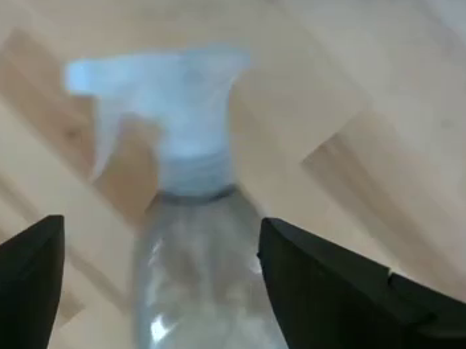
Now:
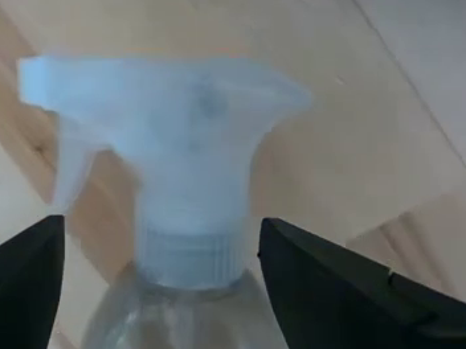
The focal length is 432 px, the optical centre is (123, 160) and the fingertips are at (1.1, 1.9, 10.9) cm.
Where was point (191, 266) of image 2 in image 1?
[200, 176]
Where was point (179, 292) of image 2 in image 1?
[193, 198]
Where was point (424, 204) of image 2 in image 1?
[345, 126]
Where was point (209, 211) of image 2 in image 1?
[206, 139]
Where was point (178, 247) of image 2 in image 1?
[190, 166]
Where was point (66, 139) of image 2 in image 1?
[103, 115]
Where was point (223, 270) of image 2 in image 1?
[219, 176]
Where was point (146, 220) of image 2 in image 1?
[166, 155]
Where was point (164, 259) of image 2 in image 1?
[183, 174]
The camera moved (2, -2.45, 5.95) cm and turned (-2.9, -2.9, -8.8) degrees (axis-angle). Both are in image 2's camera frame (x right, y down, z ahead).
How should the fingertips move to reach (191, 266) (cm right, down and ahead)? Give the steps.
In image 1: (200, 176)
Lens distortion: small
Without the rotation = (200, 176) rotated by (2.9, 2.9, 8.8) degrees = (221, 168)
Shift in y = 168 - 266 = -98 px
Pixels from centre = 168 - 160 = 8 px
Depth = (focal length * move down - pixels from centre * move ahead) / shift = (432 * (-2.45) - 8 * 5.95) / (-98) = (-1058.4 - 47.6) / (-98) = -1106 / (-98) = 11.3 cm
Right of the camera = (x - centre x) * depth / focal length = (191 - 123) * 11.3 / 432 = 1.8 cm
Down from the camera = (y - centre y) * depth / focal length = (266 - 160) * 11.3 / 432 = 2.8 cm
Offset = (right, down, depth) - fingertips = (1.8, 2.8, 11.3) - (1.1, 1.9, 10.9) = (0.7, 0.9, 0.4) cm
Is that point where the fingertips would close? yes
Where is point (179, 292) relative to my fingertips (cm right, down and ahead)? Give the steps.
In image 1: (193, 198)
Lens distortion: small
Without the rotation = (193, 198) rotated by (2.9, 2.9, 8.8) degrees = (210, 188)
Shift in y = 188 - 292 = -104 px
Pixels from centre = 188 - 160 = 28 px
Depth = (focal length * move down - pixels from centre * move ahead) / shift = (432 * (-2.45) - 28 * 5.95) / (-104) = (-1058.4 - 166.6) / (-104) = -1225 / (-104) = 11.8 cm
Right of the camera = (x - centre x) * depth / focal length = (179 - 123) * 11.8 / 432 = 1.5 cm
Down from the camera = (y - centre y) * depth / focal length = (292 - 160) * 11.8 / 432 = 3.6 cm
Offset = (right, down, depth) - fingertips = (1.5, 3.6, 11.8) - (1.1, 1.9, 10.9) = (0.4, 1.7, 0.9) cm
Is that point where the fingertips would close? no
